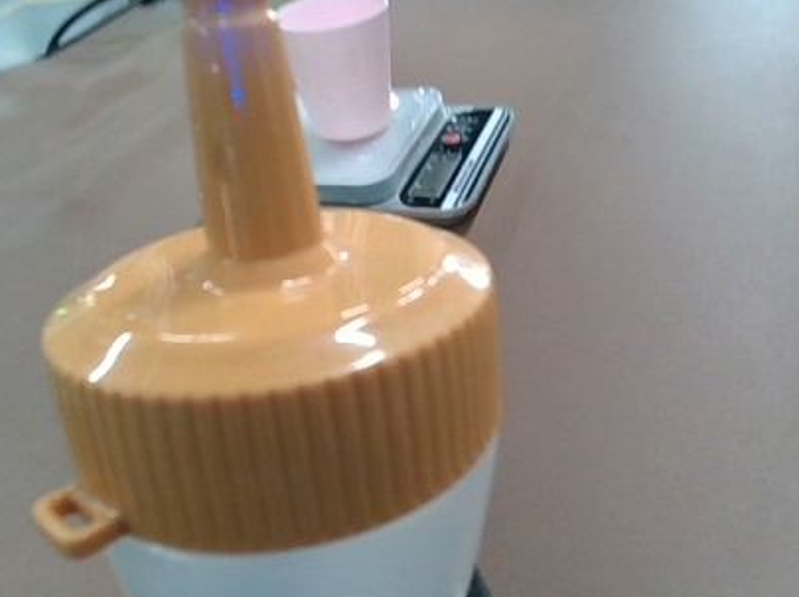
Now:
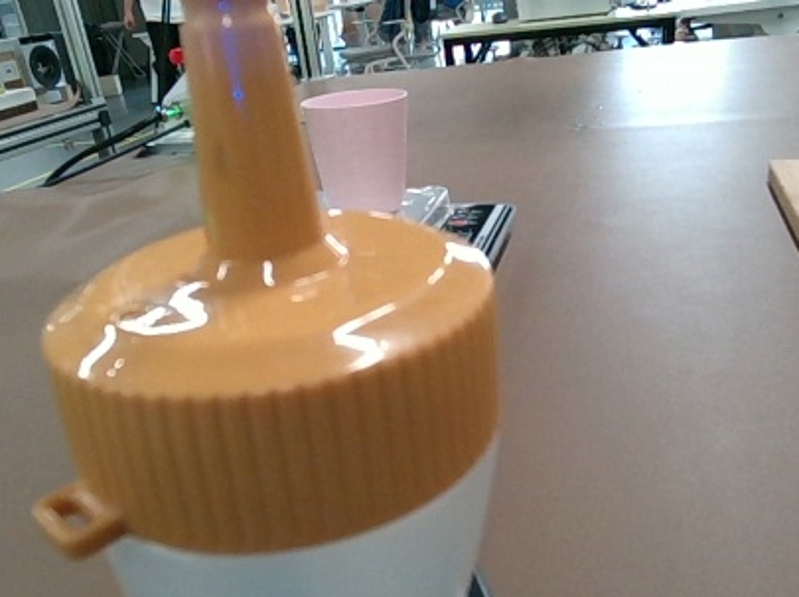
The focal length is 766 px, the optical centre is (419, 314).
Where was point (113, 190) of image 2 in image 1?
[115, 62]
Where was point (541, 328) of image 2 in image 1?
[518, 287]
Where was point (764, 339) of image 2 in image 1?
[743, 319]
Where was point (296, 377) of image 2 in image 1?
moved
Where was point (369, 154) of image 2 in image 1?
[350, 77]
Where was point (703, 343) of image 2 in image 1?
[678, 320]
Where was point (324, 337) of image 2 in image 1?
moved
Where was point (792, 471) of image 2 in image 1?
[726, 505]
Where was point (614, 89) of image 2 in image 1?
out of view
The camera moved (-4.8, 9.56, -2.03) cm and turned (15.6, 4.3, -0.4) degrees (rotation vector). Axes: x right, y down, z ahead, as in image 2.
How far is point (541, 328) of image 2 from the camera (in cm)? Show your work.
Match in image 1: (518, 287)
Lens distortion: small
Corrected for the turn = (518, 287) rotated by (-15.6, -4.3, 0.4) degrees = (461, 499)
Disparity in y = 499 - 328 = 171 px
Pixels from centre = 499 - 314 = 185 px
Depth = (focal length · move down - pixels from centre · move ahead) / disparity = (766 · 9.56 - 185 · (-2.03)) / 171 = (7322.96 - (-375.55)) / 171 = 7698.51 / 171 = 45.0 cm
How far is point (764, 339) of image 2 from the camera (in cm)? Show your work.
Match in image 1: (743, 319)
Lens distortion: small
Corrected for the turn = (743, 319) rotated by (-15.6, -4.3, 0.4) degrees = (687, 532)
Disparity in y = 532 - 339 = 193 px
Pixels from centre = 532 - 314 = 218 px
Depth = (focal length · move down - pixels from centre · move ahead) / disparity = (766 · 9.56 - 218 · (-2.03)) / 193 = (7322.96 - (-442.54)) / 193 = 7765.5 / 193 = 40.2 cm
